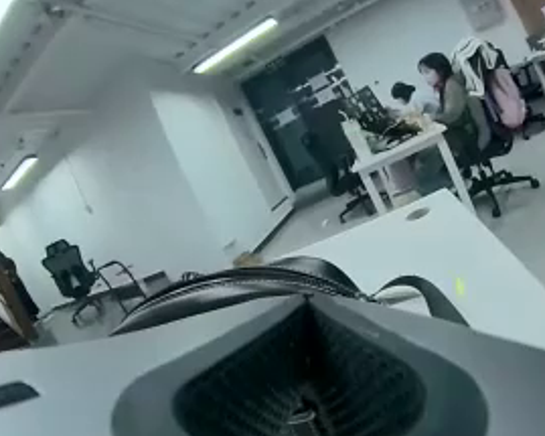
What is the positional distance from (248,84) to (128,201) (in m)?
2.397

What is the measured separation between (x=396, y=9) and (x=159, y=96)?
321.0 cm

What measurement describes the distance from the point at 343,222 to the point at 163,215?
1.836 m

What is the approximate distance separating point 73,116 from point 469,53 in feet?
12.960

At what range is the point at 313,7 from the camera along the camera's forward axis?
3.119 m

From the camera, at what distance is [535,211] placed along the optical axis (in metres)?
1.397

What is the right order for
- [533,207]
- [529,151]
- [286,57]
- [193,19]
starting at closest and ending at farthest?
[533,207]
[529,151]
[193,19]
[286,57]

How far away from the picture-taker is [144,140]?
2.955 metres

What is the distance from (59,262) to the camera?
9.843 ft

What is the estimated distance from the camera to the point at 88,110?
3.097 m

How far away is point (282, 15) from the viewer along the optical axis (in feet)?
10.855

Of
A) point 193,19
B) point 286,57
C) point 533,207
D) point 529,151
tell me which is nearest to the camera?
point 533,207

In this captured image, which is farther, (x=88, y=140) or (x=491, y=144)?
(x=88, y=140)

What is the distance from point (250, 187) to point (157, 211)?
1197 mm

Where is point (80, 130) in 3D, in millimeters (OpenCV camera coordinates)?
(-2252, -906, 3199)

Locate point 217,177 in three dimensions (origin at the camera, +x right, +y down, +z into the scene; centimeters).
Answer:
(-61.5, -43.7, 339.0)

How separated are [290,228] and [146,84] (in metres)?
2.312

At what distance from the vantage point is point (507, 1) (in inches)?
103.05

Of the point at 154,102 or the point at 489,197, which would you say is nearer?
the point at 489,197

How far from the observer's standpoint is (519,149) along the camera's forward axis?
2138 mm

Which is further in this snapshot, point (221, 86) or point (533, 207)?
point (221, 86)

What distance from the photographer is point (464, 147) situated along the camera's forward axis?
1.580 metres

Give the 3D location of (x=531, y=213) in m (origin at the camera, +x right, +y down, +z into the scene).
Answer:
(1.480, 0.046, 1.407)
